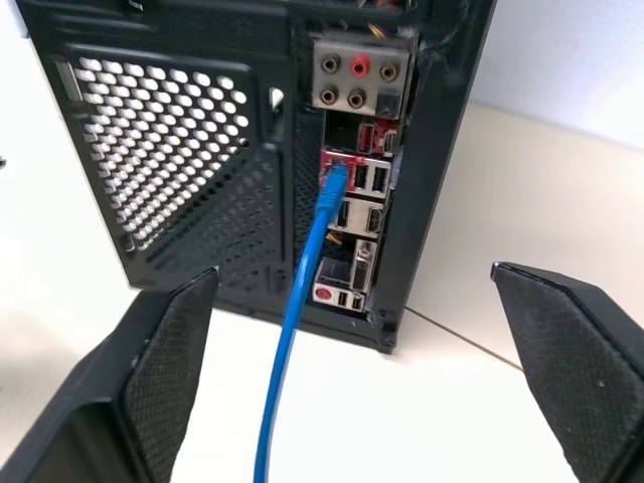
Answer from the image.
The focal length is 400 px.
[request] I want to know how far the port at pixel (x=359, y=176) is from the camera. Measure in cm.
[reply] 18.2
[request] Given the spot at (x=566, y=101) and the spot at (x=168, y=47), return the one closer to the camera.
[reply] spot at (x=168, y=47)
